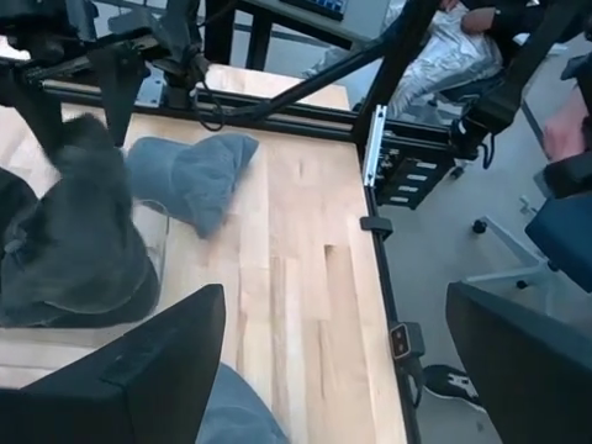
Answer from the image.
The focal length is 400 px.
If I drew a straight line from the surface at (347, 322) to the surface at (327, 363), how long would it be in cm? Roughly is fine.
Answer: ~7 centimetres
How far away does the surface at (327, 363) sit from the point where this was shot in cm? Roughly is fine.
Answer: ~57 centimetres
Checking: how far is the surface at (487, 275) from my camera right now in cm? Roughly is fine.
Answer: ~172 centimetres
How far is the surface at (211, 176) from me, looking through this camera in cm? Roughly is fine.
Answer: ~61 centimetres
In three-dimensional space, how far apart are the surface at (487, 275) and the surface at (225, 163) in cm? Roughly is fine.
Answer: ~147 centimetres
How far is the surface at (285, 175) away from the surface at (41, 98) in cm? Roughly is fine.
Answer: ~44 centimetres
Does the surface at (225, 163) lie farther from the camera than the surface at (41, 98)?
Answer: yes
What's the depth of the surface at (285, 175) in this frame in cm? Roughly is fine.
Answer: ~74 centimetres
